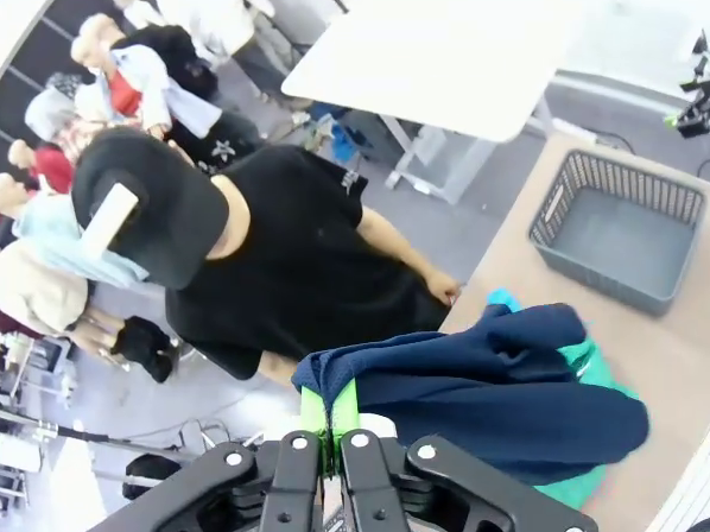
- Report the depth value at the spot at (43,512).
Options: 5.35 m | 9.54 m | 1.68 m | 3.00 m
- 3.00 m
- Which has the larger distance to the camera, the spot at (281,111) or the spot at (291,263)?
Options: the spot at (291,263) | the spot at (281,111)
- the spot at (281,111)
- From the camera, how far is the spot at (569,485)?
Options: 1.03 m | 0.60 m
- 0.60 m
